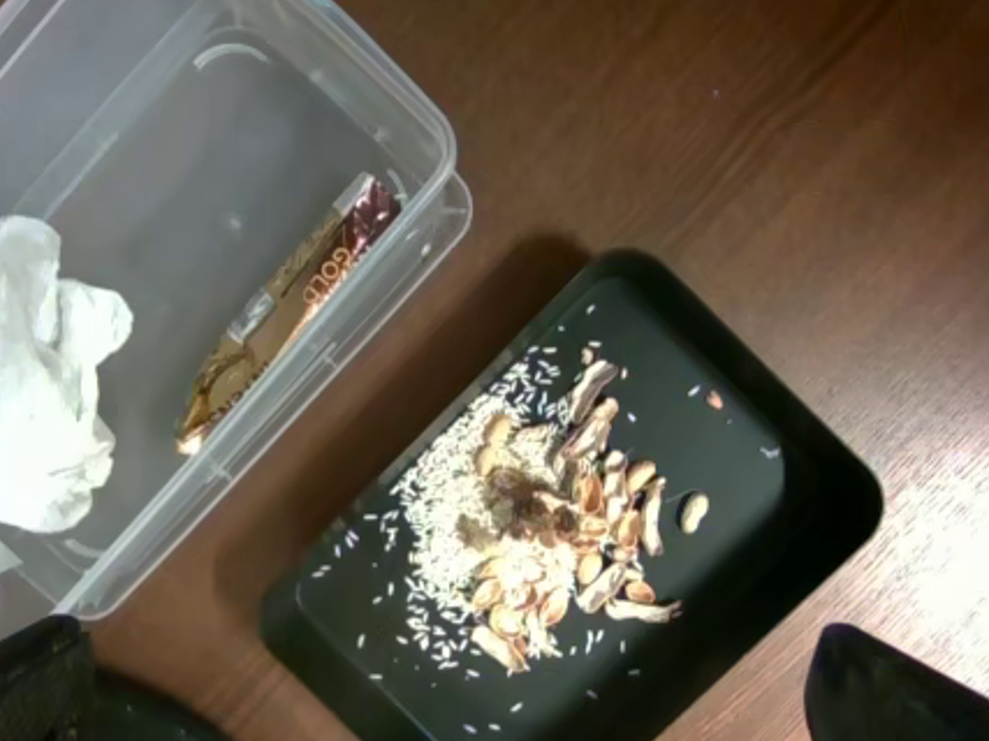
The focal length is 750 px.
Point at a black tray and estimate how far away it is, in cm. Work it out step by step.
Pixel: (753, 452)
Endpoints: (434, 423), (702, 692)
Apparent size = √((702 − 434)² + (692 − 423)²) = 380 px
True size ≈ 19.7 cm
Distance = focal length × true size ÷ apparent size = 750 × 19.7 ÷ 380 = 38.9 cm
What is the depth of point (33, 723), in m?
0.082
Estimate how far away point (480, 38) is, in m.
0.401
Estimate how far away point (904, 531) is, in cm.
39.2
